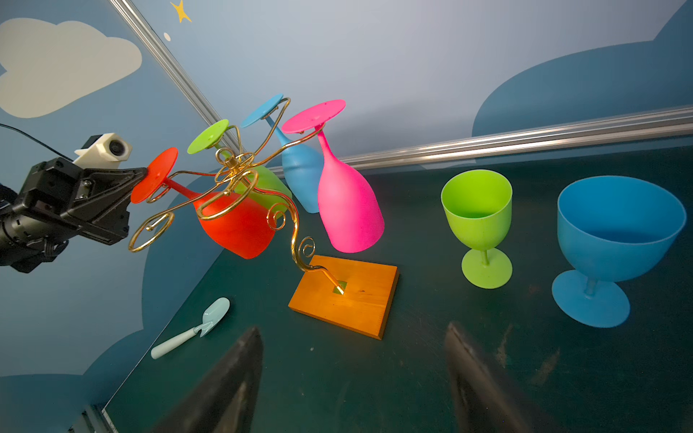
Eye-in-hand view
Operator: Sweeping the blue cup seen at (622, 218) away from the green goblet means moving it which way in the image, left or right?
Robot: right
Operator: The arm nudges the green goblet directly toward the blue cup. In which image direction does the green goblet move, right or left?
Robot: right
